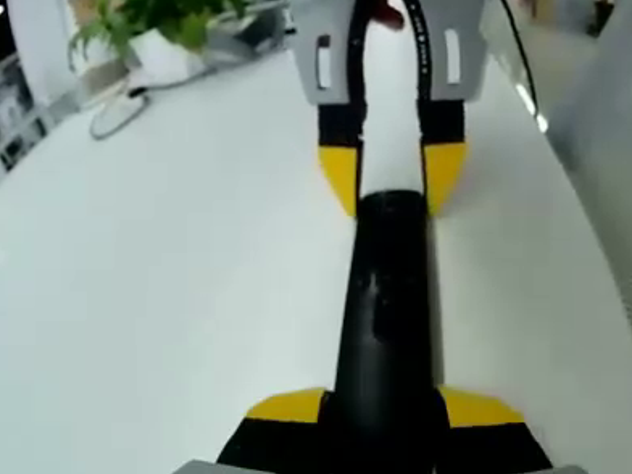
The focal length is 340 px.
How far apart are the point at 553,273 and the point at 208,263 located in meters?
0.197

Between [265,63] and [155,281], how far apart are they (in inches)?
18.88

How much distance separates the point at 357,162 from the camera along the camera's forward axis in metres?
0.170

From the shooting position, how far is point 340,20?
5.18 inches

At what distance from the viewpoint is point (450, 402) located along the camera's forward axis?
88mm

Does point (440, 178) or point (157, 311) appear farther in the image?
point (157, 311)

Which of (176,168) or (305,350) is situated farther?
(176,168)

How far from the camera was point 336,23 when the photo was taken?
13.3 cm

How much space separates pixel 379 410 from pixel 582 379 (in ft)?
0.290

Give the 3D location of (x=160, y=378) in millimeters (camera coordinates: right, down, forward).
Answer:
(-84, 72, 156)

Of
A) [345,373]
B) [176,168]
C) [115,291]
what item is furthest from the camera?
[176,168]

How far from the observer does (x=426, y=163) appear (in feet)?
0.529

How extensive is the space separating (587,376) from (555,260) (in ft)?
0.222

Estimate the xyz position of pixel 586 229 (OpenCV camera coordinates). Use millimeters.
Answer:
(155, -3, 154)

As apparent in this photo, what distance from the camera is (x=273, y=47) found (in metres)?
0.605

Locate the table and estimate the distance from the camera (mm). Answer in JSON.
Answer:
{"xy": [128, 320], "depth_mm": 189}

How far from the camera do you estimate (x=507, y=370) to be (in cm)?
11.8

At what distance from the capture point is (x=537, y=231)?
16.3cm

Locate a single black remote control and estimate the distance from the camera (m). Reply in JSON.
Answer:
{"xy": [386, 326], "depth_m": 0.133}

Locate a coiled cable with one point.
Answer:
[118,110]
